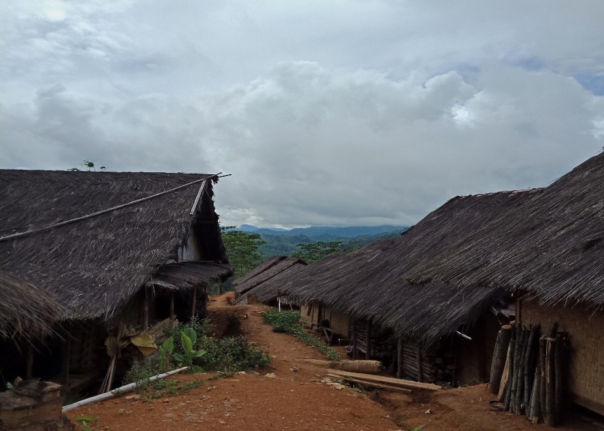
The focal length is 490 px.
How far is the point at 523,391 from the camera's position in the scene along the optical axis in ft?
21.9

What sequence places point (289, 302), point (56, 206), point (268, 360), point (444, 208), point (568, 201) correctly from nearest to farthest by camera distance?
1. point (568, 201)
2. point (268, 360)
3. point (56, 206)
4. point (444, 208)
5. point (289, 302)

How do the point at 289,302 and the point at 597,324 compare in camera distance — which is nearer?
the point at 597,324

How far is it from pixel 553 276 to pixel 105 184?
41.4 ft

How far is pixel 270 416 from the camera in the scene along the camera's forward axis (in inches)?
233

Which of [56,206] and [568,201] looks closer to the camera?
[568,201]

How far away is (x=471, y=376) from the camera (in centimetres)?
1021

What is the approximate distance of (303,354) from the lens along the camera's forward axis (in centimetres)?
1385

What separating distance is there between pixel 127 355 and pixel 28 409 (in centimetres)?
532

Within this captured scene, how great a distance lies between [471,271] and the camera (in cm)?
761

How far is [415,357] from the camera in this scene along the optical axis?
1135 centimetres

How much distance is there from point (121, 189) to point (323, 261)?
8.79 m

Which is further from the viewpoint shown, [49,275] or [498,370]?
[49,275]

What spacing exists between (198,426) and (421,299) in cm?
660

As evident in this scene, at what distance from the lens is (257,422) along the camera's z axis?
18.9 feet

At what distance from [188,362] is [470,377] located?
577 cm

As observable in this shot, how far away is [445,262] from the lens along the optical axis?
9016 mm

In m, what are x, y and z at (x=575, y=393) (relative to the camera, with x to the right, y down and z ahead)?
(3.40, 2.21, 6.12)

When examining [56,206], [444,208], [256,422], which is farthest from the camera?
[444,208]

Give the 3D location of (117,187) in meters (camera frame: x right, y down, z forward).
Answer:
(-5.41, -0.81, 14.48)

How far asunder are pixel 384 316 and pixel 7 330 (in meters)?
7.49

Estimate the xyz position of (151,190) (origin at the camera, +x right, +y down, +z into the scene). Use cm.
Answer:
(-440, -73, 1438)

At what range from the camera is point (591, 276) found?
213 inches
